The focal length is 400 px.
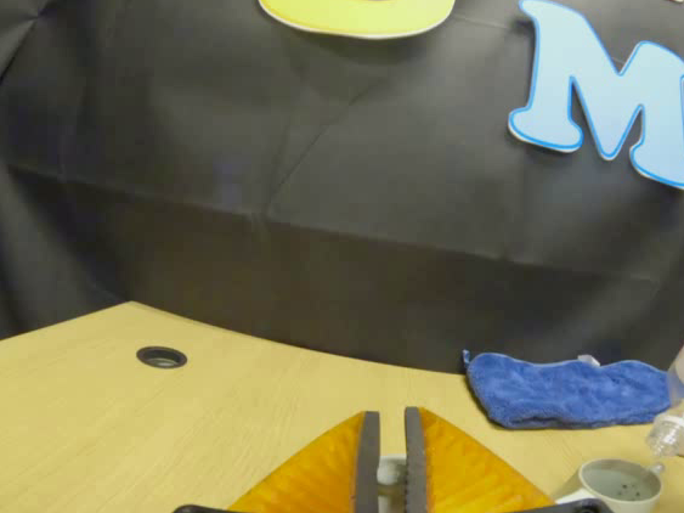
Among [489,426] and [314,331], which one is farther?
[314,331]

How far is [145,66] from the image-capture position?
0.48 m

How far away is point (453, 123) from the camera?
19.52 inches

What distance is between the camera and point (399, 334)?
530 millimetres

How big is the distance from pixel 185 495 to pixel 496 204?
0.51 metres

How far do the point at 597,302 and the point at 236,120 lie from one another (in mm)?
618

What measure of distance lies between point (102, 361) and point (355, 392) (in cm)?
27.7

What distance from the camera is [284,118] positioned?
491mm

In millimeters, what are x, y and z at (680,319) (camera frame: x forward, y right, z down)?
(486, 593, 138)

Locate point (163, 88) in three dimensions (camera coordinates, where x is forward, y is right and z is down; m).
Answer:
(0.483, -0.273, -0.275)

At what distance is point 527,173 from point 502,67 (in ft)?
0.64

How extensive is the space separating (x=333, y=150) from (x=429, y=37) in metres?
0.26

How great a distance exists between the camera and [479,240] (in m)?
0.51

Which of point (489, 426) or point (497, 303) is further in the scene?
point (497, 303)

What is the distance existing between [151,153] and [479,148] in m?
0.47

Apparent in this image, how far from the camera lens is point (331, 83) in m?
0.49

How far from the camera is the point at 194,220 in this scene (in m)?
0.51

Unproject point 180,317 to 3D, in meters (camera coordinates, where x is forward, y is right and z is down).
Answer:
(0.540, -0.243, 0.104)

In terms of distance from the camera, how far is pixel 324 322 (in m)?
0.53

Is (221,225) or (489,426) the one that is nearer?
(489,426)

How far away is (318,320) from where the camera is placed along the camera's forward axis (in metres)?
0.53
